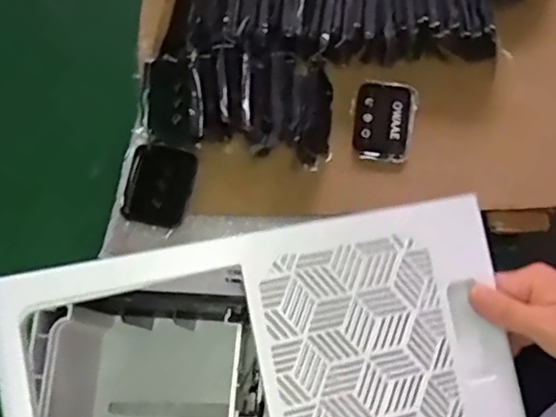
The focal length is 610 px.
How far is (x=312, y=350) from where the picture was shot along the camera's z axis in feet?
1.37

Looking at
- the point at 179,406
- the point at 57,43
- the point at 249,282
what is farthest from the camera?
the point at 57,43

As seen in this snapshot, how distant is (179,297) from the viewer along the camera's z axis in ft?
1.68

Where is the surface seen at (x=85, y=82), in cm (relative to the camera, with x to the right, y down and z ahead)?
(-24.4, -16.2, 83.3)

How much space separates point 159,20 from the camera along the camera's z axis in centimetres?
69.7

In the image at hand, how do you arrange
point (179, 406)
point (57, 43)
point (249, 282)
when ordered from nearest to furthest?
point (249, 282), point (179, 406), point (57, 43)

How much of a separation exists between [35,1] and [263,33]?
339 mm

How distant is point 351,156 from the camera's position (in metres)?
0.67

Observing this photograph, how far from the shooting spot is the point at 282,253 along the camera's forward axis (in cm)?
42.5

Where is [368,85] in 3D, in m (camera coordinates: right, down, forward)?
(0.106, -0.138, 0.687)

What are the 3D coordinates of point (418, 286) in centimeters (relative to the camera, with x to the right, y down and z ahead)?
(10.4, 5.7, 43.4)

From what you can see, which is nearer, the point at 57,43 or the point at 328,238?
the point at 328,238

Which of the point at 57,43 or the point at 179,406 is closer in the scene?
the point at 179,406

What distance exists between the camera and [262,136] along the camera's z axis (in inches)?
24.92

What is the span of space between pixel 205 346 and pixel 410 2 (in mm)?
429

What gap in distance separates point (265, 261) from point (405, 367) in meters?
0.12

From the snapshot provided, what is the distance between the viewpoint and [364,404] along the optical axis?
0.42 meters

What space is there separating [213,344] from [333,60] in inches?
13.56

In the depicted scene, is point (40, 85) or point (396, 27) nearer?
point (396, 27)

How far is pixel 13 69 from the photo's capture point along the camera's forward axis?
2.698ft

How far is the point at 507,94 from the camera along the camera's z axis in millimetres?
685

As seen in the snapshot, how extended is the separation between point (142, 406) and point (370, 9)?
0.48 metres
